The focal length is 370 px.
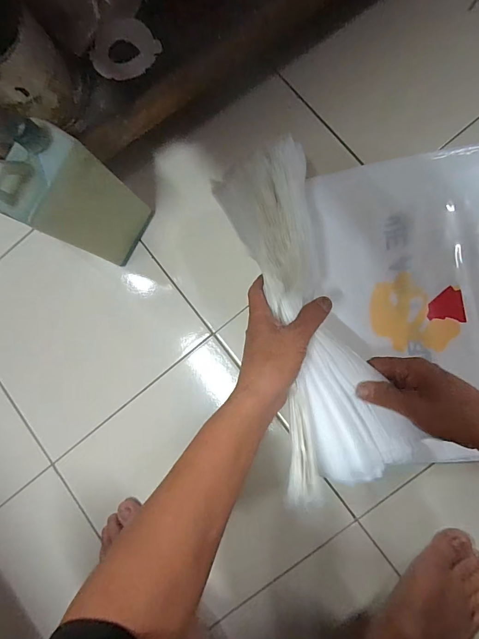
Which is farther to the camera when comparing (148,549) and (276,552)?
(276,552)

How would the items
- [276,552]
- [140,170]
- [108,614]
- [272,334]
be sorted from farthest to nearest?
[140,170]
[276,552]
[272,334]
[108,614]

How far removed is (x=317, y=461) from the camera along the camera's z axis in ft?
1.198

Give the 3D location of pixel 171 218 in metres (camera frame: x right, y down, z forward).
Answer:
(-0.097, -0.145, 0.527)

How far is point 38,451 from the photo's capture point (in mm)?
535

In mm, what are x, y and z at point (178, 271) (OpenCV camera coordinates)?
(-89, -70, 538)

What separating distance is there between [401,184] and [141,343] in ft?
1.344

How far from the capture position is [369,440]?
1.207 ft

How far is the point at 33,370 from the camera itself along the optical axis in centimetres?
55.2

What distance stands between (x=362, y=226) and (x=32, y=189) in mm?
372

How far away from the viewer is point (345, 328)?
465mm

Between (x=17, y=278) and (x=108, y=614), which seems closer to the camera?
(x=108, y=614)

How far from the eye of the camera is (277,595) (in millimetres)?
468

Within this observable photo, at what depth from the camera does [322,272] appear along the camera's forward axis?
0.473m

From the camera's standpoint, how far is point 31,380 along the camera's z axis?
550 millimetres

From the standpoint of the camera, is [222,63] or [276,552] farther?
[276,552]

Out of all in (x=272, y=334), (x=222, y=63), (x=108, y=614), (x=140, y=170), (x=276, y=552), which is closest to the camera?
(x=108, y=614)

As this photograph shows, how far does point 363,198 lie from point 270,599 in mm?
521

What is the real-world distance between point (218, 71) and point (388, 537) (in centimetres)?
61.6

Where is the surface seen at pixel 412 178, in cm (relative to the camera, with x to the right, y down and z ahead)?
(21.0, -17.1, 44.6)

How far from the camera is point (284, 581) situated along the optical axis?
472 millimetres

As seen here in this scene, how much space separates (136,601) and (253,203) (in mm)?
354

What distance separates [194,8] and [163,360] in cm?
42.1
